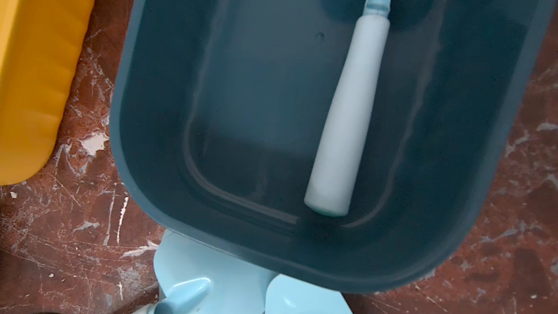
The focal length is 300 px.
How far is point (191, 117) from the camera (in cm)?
19.7
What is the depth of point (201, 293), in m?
0.176
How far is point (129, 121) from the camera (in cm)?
14.8
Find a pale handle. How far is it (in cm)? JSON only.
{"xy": [328, 189], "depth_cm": 16.8}
